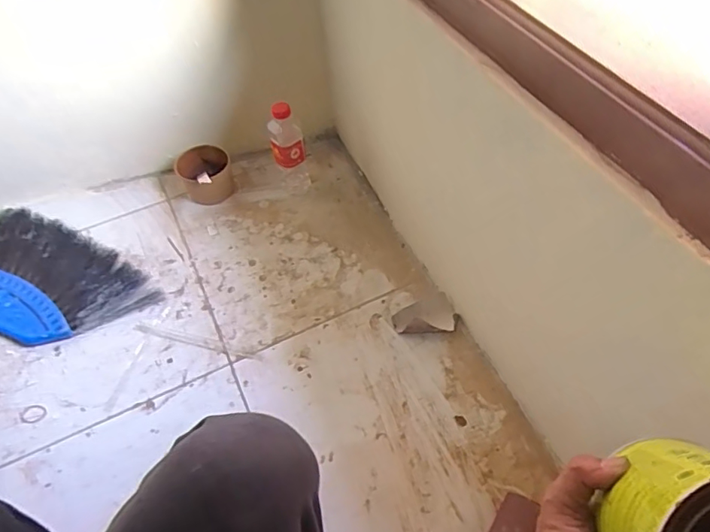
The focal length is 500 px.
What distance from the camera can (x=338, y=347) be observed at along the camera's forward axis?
784 millimetres

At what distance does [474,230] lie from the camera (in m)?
0.690

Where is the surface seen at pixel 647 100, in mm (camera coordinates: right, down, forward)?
(215, -122, 361)

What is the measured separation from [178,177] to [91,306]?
12.00 inches

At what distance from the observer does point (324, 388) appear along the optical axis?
74.0 centimetres

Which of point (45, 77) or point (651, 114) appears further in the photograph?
point (45, 77)

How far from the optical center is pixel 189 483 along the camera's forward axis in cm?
30.8

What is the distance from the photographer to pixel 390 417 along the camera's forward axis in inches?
27.92

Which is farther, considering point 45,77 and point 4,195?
point 4,195

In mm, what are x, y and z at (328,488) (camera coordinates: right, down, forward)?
(-35, 293, 654)

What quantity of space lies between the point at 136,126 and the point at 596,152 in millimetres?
840

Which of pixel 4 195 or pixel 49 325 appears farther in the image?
pixel 4 195

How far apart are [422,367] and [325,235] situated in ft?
1.033

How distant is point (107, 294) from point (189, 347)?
17.4 cm

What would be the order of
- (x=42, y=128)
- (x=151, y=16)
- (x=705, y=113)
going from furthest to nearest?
(x=42, y=128)
(x=151, y=16)
(x=705, y=113)

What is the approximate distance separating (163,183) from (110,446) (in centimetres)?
51.7

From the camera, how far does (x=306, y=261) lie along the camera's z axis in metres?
0.885

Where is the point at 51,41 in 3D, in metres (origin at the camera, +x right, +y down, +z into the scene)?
(-0.455, -0.336, 0.753)

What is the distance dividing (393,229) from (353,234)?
2.95 inches

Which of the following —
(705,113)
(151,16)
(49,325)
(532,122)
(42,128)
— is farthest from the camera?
(42,128)

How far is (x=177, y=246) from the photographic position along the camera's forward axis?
906 millimetres

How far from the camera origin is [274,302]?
836 mm

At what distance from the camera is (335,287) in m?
0.854
